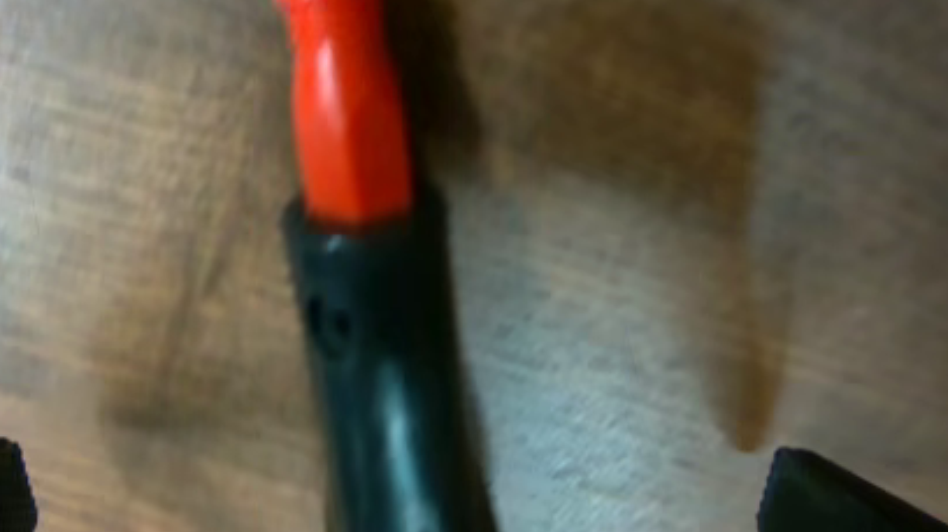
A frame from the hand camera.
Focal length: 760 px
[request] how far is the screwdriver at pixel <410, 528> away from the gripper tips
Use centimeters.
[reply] 0.8 cm away.
